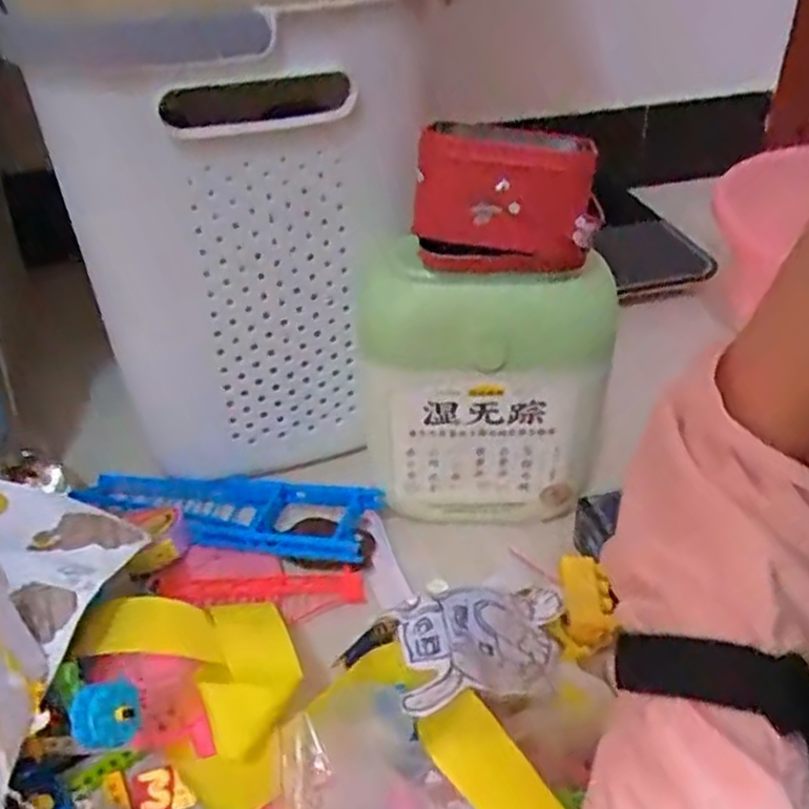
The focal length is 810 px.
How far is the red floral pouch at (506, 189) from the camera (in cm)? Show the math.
Opposite edges: (412, 218), (600, 216)
Physical size ≈ 11.2 cm
Size in the image = sqrt((600 - 412)^2 + (218 - 216)^2) = 188 px
Depth = focal length * physical size / size in the image = 810 * 11.2 / 188 = 48.3 cm
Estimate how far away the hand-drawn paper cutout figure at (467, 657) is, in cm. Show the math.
Opposite edges: (401, 652), (559, 652)
Physical size ≈ 9.4 cm
Size in the image = 559 - 401 = 158 px
Depth = focal length * physical size / size in the image = 810 * 9.4 / 158 = 48.2 cm
